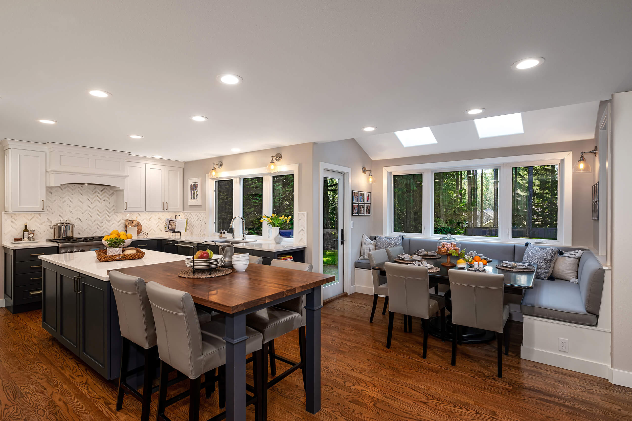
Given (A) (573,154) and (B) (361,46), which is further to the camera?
(A) (573,154)

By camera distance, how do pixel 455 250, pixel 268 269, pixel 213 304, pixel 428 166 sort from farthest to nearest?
pixel 428 166 → pixel 455 250 → pixel 268 269 → pixel 213 304

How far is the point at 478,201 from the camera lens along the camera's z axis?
508cm

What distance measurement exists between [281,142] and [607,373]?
417 cm

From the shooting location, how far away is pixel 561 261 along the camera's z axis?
3.99m

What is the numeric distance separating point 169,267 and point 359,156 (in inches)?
149

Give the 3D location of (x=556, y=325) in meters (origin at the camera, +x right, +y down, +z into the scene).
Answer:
(2.16, 1.04, 2.89)

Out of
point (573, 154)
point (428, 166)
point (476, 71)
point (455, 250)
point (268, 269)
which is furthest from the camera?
point (428, 166)

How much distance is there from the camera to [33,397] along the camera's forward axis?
7.88ft

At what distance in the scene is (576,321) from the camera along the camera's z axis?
2.80 m

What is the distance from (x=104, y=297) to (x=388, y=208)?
453 centimetres

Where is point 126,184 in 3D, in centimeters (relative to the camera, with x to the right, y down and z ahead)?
(-328, -45, 555)

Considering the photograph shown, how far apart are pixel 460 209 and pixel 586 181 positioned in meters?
1.62

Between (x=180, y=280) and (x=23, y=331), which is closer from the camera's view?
(x=180, y=280)

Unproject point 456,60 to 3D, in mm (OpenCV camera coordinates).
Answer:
(899, -960, 2047)

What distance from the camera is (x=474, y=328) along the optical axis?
3.22 meters

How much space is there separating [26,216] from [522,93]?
6435 millimetres

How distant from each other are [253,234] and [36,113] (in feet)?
10.3

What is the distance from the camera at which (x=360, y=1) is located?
1486mm

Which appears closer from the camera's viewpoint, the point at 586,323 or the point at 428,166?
the point at 586,323

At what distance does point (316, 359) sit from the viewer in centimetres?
217

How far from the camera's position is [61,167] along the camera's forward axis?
4.66 m

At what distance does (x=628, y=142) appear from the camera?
2533 millimetres
